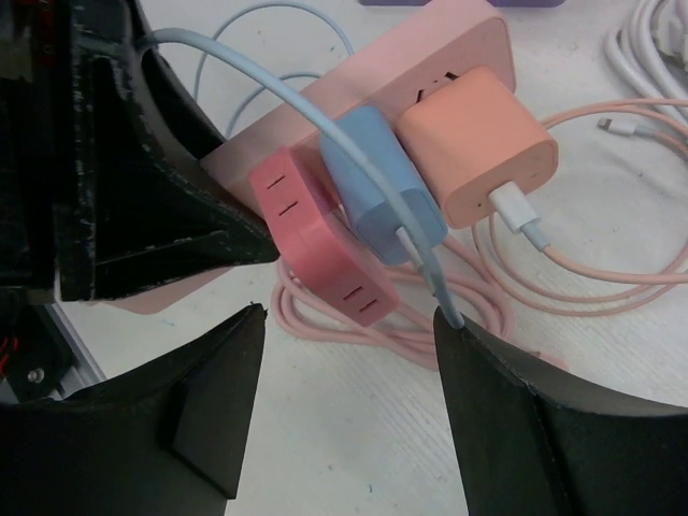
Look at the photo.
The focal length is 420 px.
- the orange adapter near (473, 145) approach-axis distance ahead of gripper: 3cm.
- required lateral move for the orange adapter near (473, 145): Right.
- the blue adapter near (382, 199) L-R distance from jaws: 1cm to the right.
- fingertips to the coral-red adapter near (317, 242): 4cm.
